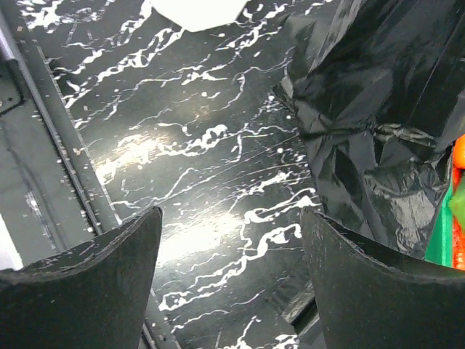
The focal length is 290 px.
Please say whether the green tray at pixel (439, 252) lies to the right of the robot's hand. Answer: yes
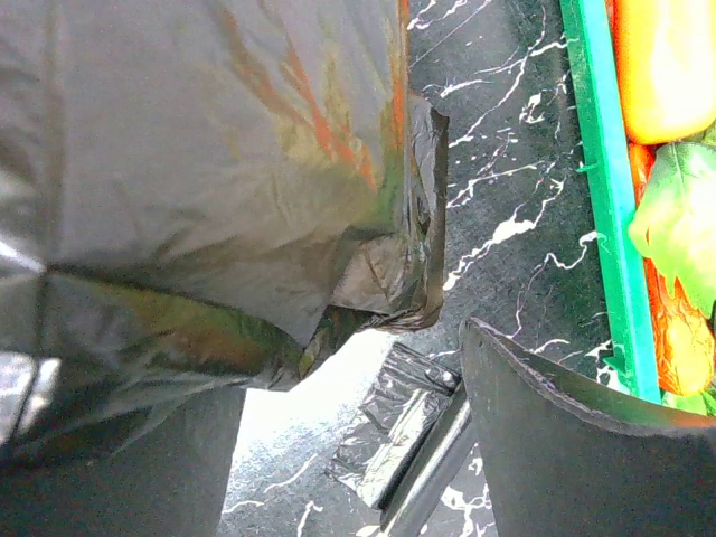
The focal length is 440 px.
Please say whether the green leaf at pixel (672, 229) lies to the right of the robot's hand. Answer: yes
